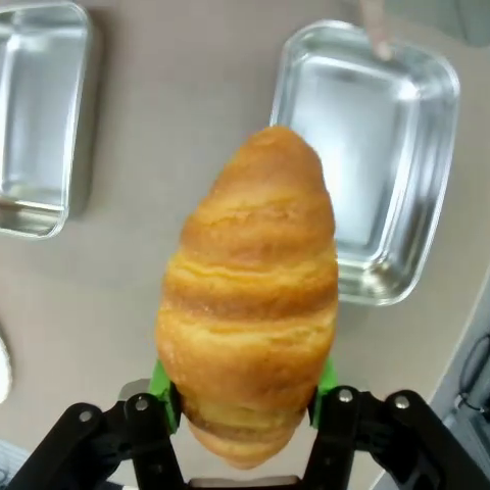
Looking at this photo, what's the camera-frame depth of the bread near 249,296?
Approximately 10.0 cm.
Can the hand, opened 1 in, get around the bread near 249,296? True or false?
False
